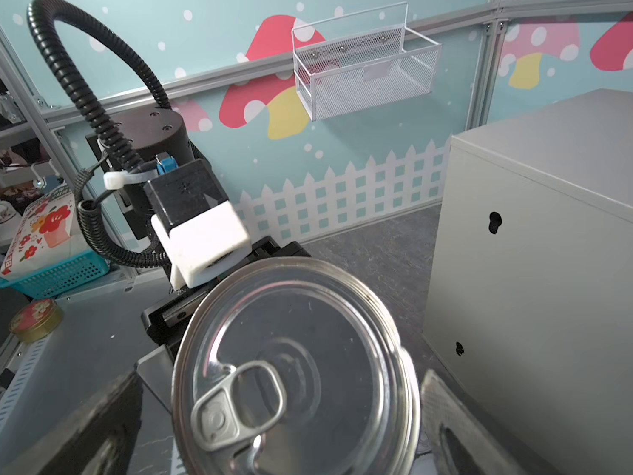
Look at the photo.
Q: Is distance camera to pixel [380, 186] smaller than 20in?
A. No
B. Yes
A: A
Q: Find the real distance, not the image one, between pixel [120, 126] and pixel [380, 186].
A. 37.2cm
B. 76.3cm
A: B
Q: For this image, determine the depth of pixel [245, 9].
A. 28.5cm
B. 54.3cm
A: B
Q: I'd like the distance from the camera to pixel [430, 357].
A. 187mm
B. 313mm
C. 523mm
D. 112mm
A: C
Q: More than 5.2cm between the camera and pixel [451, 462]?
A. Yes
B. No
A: A
